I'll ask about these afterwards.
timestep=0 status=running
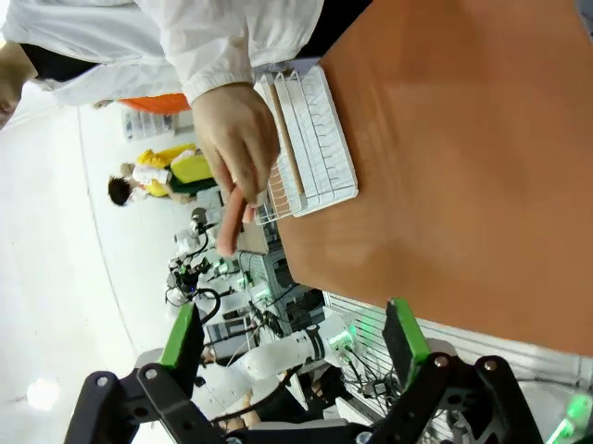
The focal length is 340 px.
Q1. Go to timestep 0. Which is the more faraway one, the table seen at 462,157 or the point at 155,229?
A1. That's the point at 155,229.

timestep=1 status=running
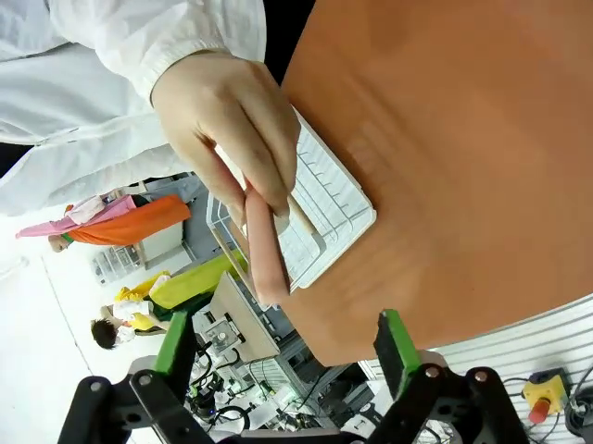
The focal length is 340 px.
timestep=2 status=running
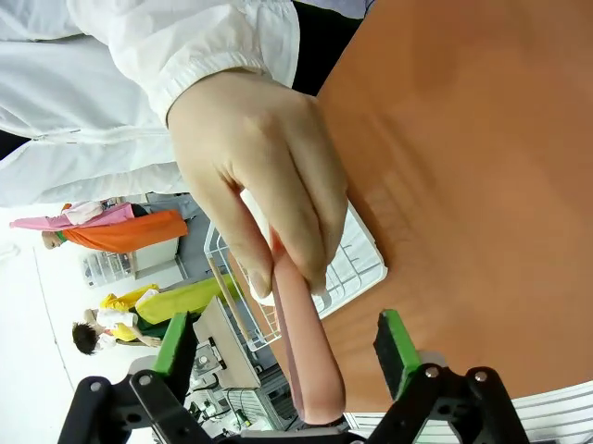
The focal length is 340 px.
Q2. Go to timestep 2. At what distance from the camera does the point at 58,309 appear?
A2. Roughly 404 cm from the viewpoint.

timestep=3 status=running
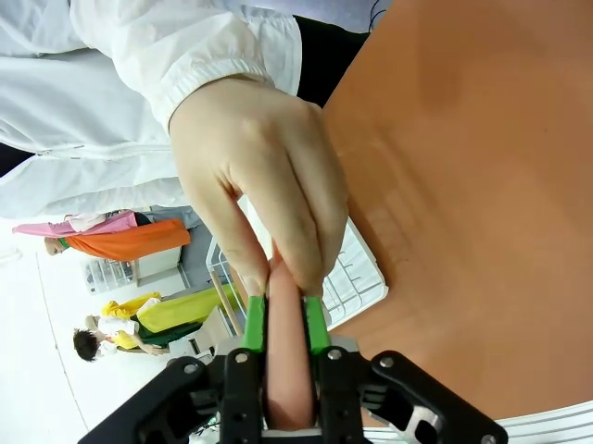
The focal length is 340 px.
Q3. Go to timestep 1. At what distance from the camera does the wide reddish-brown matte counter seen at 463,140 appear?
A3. The wide reddish-brown matte counter seen at 463,140 sits about 39 cm away.

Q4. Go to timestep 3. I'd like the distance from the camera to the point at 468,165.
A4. 37 cm.

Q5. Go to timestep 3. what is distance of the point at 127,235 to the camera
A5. Roughly 233 cm.

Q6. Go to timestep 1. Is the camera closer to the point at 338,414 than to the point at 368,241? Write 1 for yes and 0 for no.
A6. 0

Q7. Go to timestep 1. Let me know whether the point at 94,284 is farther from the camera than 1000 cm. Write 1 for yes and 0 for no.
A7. 0

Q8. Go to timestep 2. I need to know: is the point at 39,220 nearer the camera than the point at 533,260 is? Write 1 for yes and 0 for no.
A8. 0

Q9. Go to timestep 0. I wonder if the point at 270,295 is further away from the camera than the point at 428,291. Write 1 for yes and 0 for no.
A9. 1

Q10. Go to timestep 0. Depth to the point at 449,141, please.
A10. I'd say 45 cm.

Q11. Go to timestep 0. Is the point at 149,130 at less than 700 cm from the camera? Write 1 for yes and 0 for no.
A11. 1

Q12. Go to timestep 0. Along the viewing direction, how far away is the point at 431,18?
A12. Roughly 40 cm from the viewpoint.

